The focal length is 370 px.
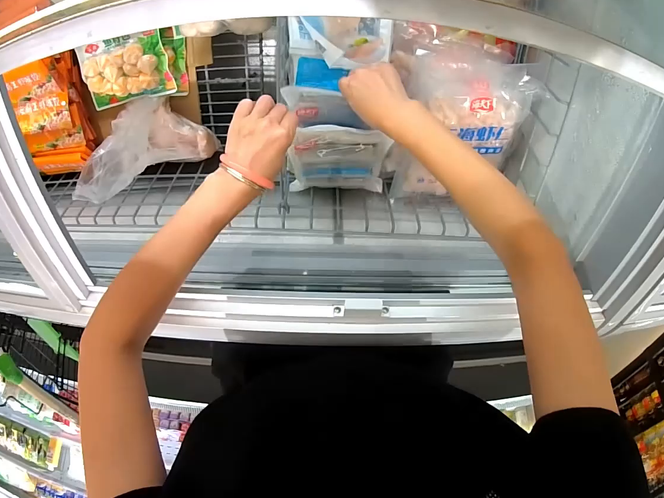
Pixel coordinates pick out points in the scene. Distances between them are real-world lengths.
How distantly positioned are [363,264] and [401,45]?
1.166ft

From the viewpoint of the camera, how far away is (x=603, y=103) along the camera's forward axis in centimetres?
34.5

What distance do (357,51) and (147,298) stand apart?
41.3 centimetres

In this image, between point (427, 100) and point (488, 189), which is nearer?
point (488, 189)

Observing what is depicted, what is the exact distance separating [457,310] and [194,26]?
56.8 centimetres

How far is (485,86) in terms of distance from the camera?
1.498 feet

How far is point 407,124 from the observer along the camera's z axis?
0.361 meters

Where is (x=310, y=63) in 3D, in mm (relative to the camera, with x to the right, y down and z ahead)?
(-34, -282, 503)

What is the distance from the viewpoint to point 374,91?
38.9cm

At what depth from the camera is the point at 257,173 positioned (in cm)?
37.2

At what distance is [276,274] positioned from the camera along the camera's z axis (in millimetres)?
579

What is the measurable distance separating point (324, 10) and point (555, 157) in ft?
1.464

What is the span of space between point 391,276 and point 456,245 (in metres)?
0.123

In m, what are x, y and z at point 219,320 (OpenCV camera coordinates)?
(-0.123, 0.078, 0.377)

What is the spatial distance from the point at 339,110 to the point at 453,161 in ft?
0.782

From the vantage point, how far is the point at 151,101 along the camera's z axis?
0.566m

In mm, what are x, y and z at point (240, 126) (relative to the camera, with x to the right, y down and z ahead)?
(-99, -132, 369)

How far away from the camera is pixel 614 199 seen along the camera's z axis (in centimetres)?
34.5

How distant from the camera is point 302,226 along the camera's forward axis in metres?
0.596
